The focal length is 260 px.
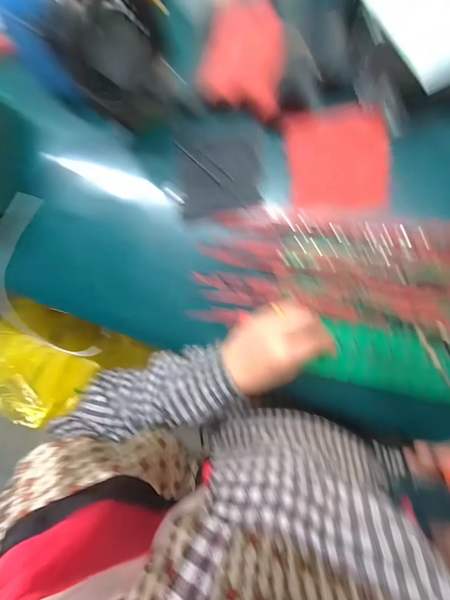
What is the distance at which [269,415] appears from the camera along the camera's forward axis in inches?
15.12

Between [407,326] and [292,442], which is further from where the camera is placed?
[292,442]

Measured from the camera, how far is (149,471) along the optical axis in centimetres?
25.7

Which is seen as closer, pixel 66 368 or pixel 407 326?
pixel 407 326

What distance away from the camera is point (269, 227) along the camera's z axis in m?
0.34

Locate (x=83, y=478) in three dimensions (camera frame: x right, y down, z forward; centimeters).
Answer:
(-12.1, 15.3, 22.0)

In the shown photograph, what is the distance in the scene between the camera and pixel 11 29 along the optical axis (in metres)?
0.32

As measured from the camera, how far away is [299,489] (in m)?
0.23

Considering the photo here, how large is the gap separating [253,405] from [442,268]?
1.041 feet

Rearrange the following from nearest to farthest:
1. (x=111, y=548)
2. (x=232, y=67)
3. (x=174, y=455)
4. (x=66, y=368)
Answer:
(x=111, y=548), (x=174, y=455), (x=232, y=67), (x=66, y=368)

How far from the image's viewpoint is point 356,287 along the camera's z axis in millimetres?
318

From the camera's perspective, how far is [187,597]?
157mm

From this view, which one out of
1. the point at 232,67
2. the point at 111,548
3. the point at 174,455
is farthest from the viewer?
the point at 232,67

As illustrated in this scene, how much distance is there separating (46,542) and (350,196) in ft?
1.45

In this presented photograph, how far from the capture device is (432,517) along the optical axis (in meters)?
0.25

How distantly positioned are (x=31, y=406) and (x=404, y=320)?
0.78 metres

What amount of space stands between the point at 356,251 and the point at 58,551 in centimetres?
39.4

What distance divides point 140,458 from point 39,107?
19.92 inches

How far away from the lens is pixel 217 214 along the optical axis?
36.5 cm

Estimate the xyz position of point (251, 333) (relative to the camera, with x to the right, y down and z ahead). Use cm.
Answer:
(2.8, 3.6, 27.7)

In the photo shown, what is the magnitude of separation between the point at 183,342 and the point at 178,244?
0.14 m

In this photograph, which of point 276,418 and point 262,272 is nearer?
point 262,272

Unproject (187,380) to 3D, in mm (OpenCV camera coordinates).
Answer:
(-42, 89, 285)
